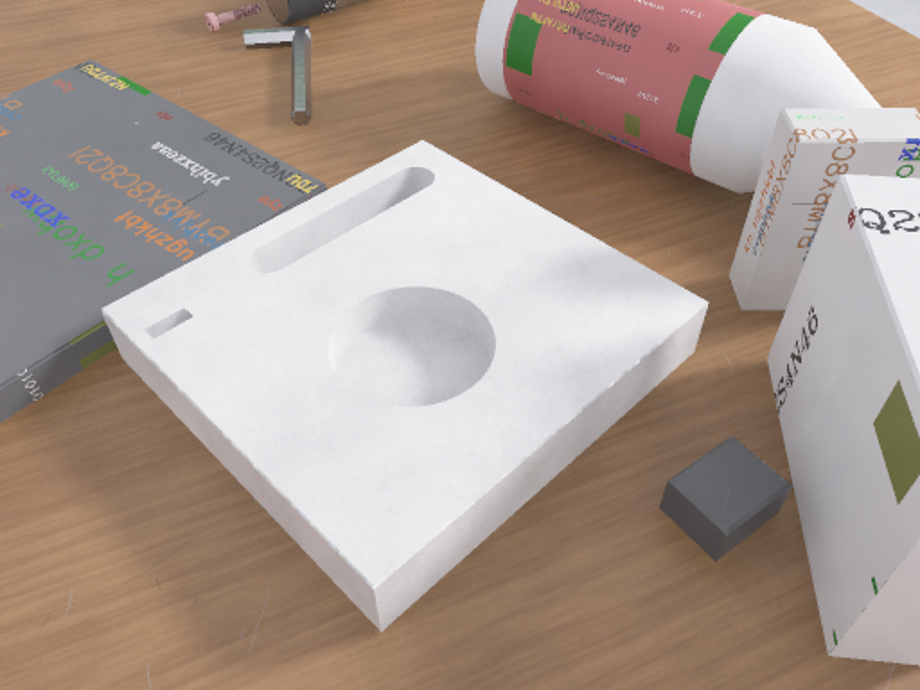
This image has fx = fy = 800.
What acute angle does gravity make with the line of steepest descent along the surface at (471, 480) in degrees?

~90°.

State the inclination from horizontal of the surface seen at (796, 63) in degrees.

~36°.

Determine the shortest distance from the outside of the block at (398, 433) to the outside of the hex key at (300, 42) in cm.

~7.2 cm.

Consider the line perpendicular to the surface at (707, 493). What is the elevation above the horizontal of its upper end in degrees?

~89°.

